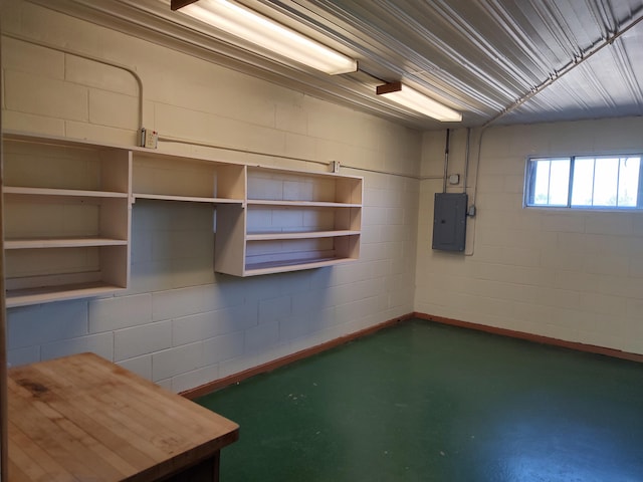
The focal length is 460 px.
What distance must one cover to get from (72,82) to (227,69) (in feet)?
3.73

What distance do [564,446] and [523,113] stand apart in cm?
322

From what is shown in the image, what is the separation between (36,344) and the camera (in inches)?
103

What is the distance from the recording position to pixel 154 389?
1866mm

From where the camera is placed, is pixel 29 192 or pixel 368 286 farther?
pixel 368 286

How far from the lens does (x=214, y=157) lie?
3.39 meters

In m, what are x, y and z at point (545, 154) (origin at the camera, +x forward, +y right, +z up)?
(5.13, 2.49, 0.97)

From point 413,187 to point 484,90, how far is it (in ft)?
6.81

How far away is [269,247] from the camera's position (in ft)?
13.0

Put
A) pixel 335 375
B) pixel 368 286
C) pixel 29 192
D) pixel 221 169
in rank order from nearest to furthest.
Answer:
pixel 29 192, pixel 221 169, pixel 335 375, pixel 368 286

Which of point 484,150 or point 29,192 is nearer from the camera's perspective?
point 29,192

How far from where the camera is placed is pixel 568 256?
5039 millimetres

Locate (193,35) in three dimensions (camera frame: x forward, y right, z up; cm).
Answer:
(284, -79, 127)

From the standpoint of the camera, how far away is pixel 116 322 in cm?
296

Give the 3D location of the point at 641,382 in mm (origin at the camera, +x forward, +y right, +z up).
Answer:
(4141, 2880, -1271)

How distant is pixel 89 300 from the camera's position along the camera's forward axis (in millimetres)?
2824

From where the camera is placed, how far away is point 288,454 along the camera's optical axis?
9.02 feet

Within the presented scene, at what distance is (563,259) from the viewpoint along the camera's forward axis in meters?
5.07

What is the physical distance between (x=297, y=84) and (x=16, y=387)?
295cm

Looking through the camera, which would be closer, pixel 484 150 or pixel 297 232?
pixel 297 232

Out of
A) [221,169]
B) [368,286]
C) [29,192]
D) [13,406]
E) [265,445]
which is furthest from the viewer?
[368,286]

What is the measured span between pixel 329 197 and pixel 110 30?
7.81 ft

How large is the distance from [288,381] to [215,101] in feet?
7.53
